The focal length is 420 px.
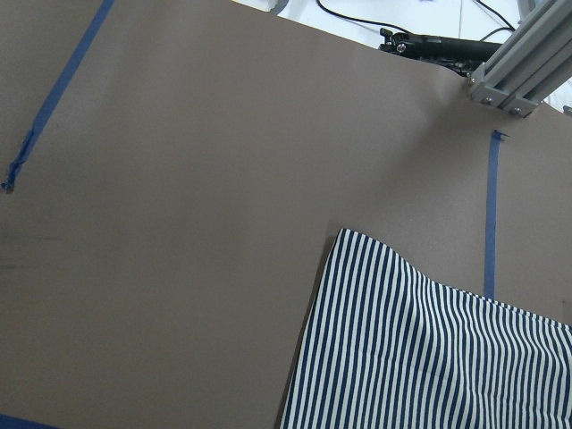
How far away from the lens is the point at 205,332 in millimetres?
301

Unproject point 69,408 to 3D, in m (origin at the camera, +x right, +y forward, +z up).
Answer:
(-0.141, 0.268, -0.124)

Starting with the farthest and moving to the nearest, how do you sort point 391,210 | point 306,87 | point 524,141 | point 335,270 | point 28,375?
point 524,141 → point 306,87 → point 391,210 → point 335,270 → point 28,375

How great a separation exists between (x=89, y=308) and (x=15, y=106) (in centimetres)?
17.9

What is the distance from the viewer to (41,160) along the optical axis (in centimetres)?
32.4

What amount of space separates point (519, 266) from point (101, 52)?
1.382 feet

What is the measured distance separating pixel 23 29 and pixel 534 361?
0.518m

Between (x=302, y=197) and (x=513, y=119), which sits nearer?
(x=302, y=197)

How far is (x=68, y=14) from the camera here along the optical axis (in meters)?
0.377

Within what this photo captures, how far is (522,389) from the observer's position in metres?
0.330

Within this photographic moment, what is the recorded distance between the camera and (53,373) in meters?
0.274

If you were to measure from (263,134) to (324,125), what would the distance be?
0.060 metres

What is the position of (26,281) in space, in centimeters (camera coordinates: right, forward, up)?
(-18.2, 29.0, -4.6)

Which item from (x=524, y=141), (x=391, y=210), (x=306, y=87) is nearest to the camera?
(x=391, y=210)

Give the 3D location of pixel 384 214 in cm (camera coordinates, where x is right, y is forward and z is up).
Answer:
(8.7, 36.6, 0.3)

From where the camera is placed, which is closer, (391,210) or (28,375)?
(28,375)

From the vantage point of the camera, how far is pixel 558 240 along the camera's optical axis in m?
0.394

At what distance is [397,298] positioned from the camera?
334 mm

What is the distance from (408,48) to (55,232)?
0.446m

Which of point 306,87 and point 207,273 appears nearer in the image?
point 207,273

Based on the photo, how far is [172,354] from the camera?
29.2cm

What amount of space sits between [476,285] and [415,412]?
12.2 cm

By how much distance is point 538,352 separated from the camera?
13.50 inches
